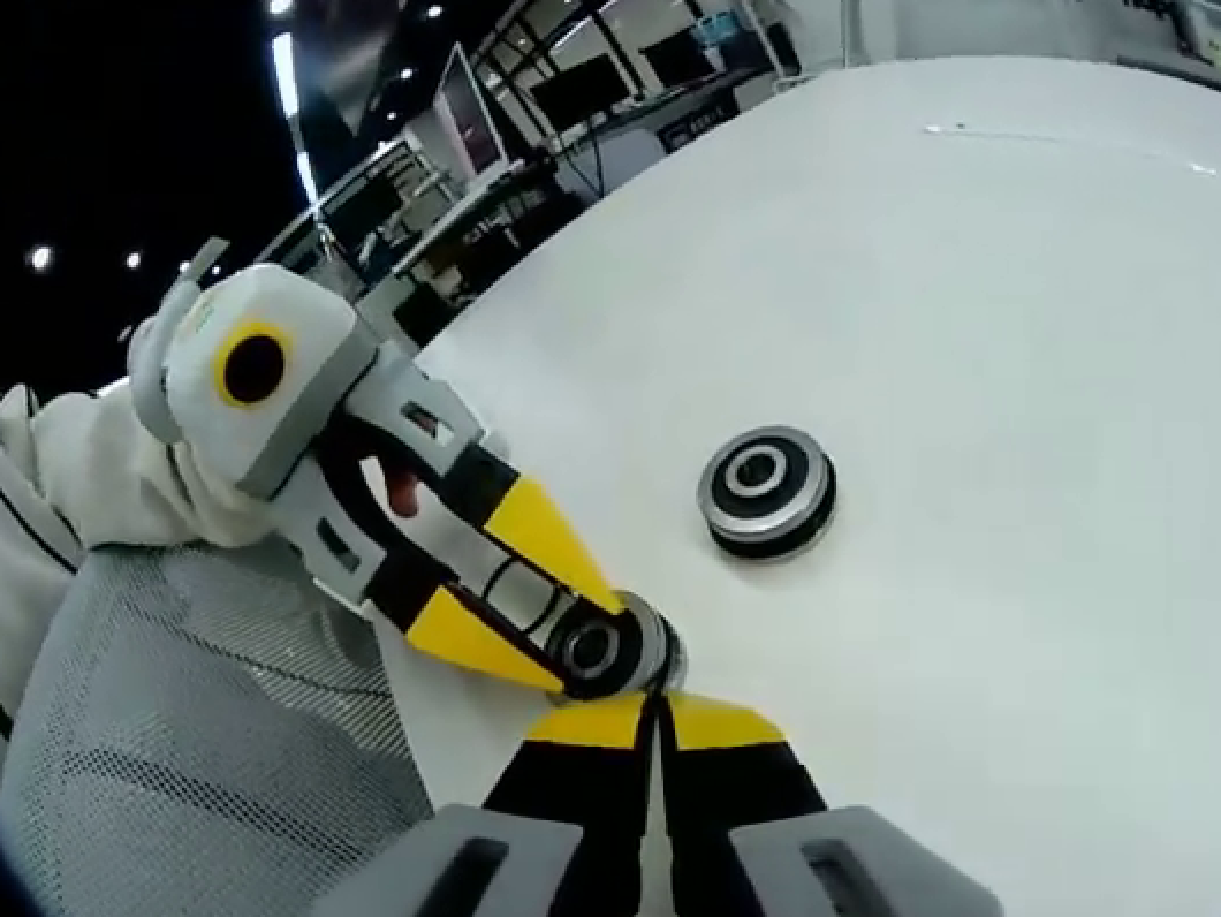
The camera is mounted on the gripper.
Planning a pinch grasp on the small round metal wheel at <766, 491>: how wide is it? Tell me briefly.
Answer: 1.7in, roughly.
